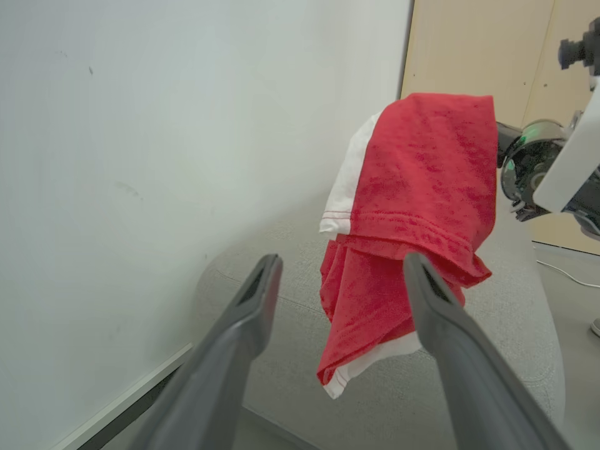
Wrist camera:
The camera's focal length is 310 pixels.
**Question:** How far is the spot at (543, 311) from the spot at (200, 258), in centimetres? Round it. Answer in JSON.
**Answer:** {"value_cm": 62}

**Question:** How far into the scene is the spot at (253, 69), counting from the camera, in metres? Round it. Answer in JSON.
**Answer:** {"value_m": 0.66}

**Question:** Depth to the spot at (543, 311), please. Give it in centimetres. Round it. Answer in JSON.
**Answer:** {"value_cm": 40}

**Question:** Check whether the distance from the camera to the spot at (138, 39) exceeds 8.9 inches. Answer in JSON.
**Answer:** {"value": true}

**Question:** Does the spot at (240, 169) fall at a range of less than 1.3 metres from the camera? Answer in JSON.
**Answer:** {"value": true}

